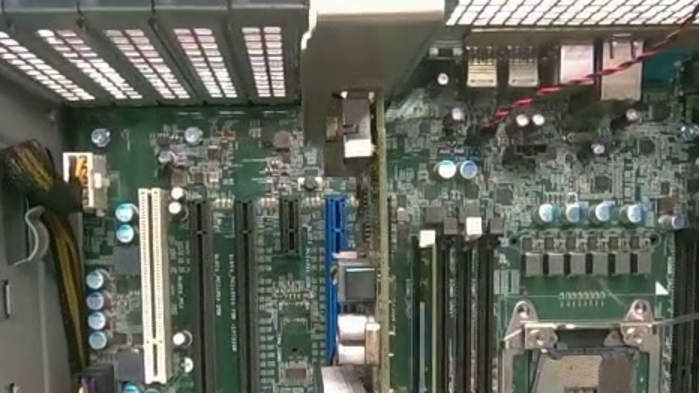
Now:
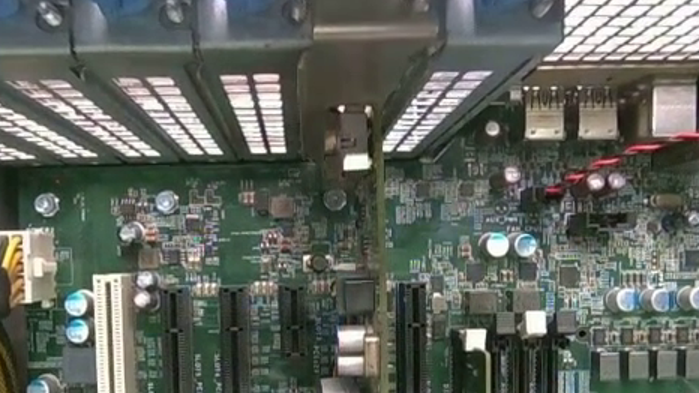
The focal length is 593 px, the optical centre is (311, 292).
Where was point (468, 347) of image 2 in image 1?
[422, 244]
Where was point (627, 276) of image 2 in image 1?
[550, 196]
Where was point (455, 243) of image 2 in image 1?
[415, 169]
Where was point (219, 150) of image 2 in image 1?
[235, 93]
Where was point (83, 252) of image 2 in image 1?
[128, 174]
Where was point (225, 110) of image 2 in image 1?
[243, 58]
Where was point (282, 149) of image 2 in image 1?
[282, 91]
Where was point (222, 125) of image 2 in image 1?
[240, 70]
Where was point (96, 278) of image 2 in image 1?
[141, 191]
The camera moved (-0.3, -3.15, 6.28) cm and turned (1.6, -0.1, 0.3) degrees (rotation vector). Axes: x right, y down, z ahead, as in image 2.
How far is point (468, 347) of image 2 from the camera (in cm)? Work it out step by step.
Match in image 1: (422, 244)
Lens distortion: small
Without the rotation = (422, 244) rotated by (-1.6, 0.1, -0.3) degrees = (423, 260)
Shift in y = 260 - 347 = -87 px
Pixels from centre = 260 - 292 = -32 px
Depth = (focal length * move down - pixels from centre * move ahead) / shift = (593 * (-3.15) - (-32) * 6.28) / (-87) = (-1867.95 - (-200.96)) / (-87) = -1666.99 / (-87) = 19.2 cm
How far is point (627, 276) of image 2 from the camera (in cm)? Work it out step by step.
Match in image 1: (550, 196)
Lens distortion: small
Without the rotation = (550, 196) rotated by (-1.6, 0.1, -0.3) degrees = (550, 212)
Shift in x = 550 - 627 = -77 px
Pixels from centre = 550 - 311 = 239 px
Depth = (focal length * move right - pixels from centre * move ahead) / shift = (593 * (-0.3) - 239 * 6.28) / (-77) = (-177.9 - 1500.92) / (-77) = -1678.82 / (-77) = 21.8 cm
